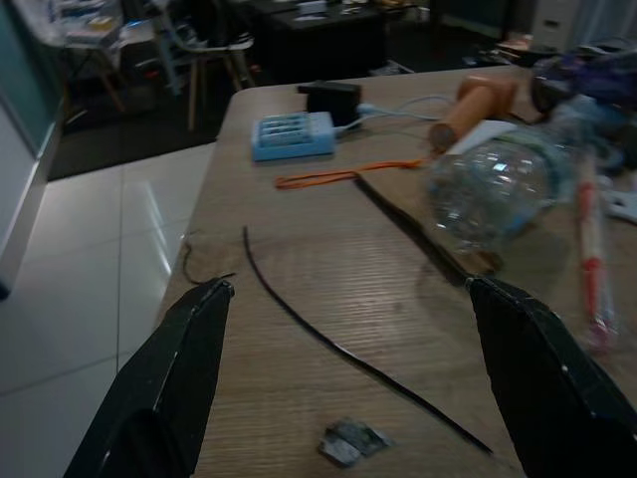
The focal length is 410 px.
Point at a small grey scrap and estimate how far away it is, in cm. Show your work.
Location: (349, 442)
Edges: (326, 430), (371, 455)
Apparent size = √((371 - 326)² + (455 - 430)²) = 51 px
Actual size ≈ 2.3 cm
Distance = focal length · actual size / apparent size = 410 · 2.3 / 51 = 18.5 cm
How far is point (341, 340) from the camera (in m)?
0.23
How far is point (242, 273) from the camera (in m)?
0.28
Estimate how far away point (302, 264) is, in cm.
28.1
